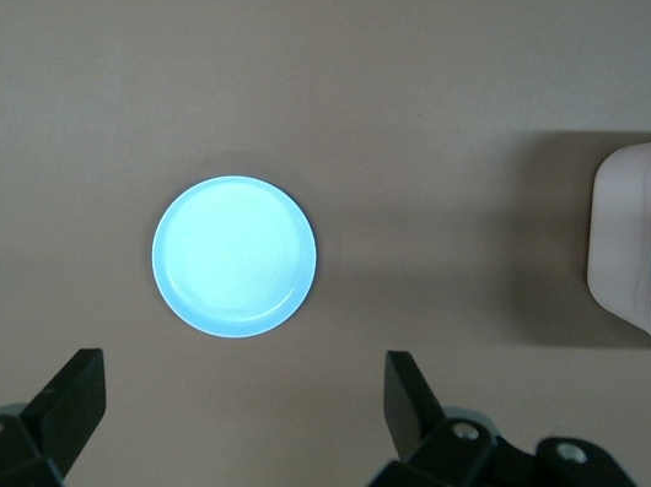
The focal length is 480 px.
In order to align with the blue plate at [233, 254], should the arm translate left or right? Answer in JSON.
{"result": "left"}
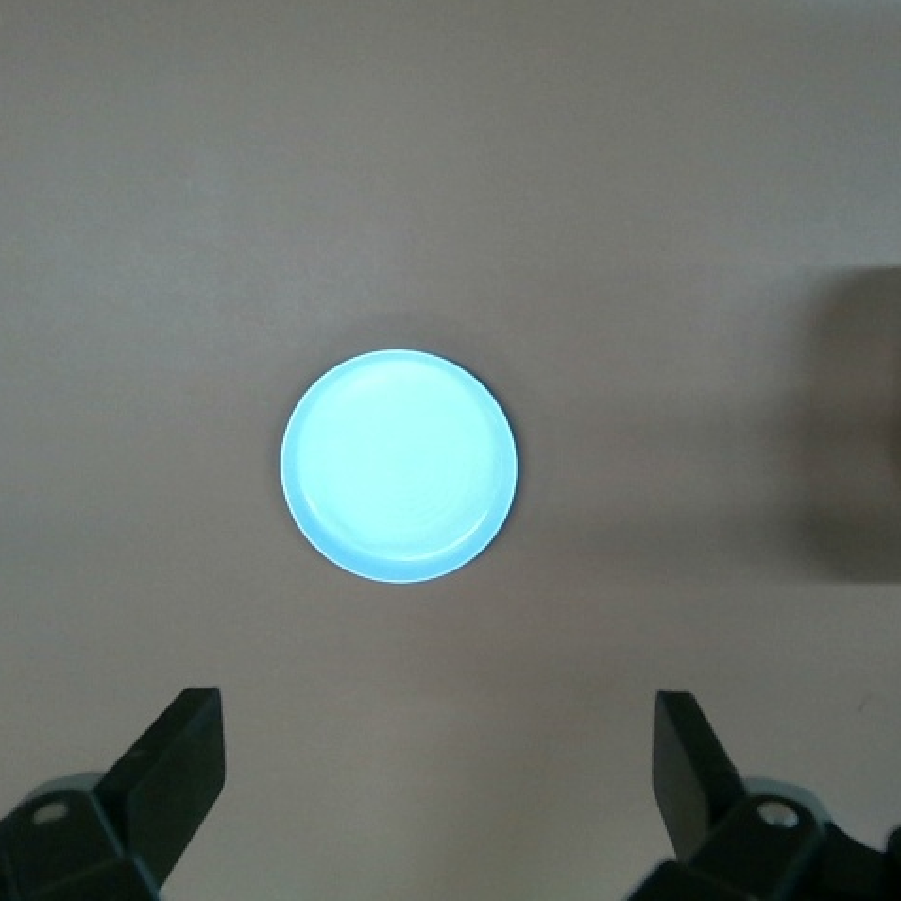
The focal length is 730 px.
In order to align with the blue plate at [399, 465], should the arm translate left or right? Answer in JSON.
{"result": "left"}
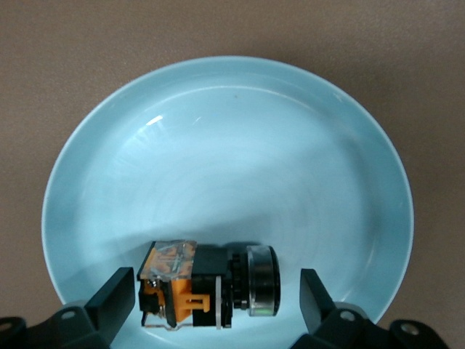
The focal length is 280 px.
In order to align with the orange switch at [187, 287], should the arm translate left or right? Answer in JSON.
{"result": "left"}
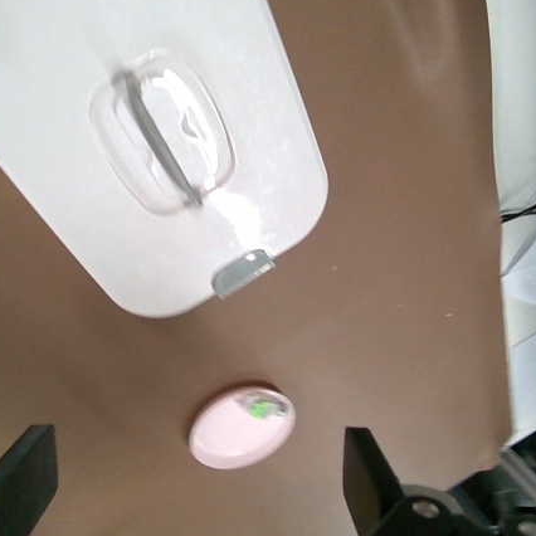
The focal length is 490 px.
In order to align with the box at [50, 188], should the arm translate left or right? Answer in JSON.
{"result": "left"}
